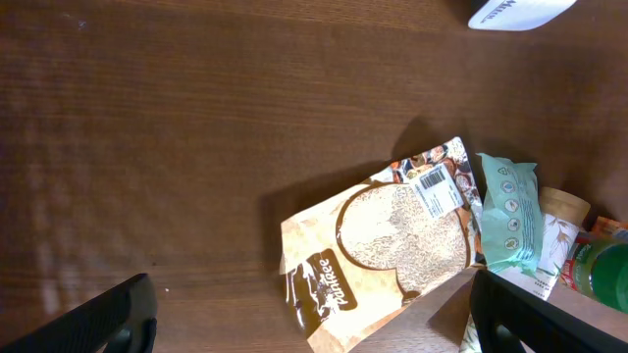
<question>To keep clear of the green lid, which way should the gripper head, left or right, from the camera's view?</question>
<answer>Left</answer>
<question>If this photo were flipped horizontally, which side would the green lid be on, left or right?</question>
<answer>Left</answer>
